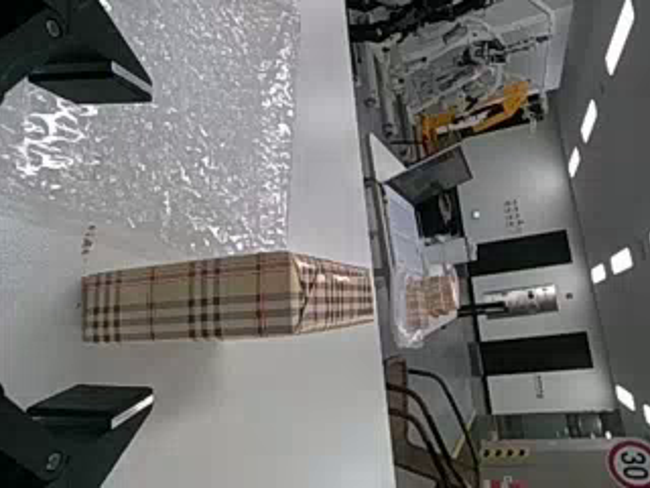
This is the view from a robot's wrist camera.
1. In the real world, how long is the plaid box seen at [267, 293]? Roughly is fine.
13 cm
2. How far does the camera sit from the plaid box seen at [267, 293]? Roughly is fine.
17 cm
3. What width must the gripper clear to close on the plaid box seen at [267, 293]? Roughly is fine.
3 cm
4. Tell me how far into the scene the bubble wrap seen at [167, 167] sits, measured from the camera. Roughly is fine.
26 cm
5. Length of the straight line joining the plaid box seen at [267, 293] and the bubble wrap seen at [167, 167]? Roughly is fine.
13 cm
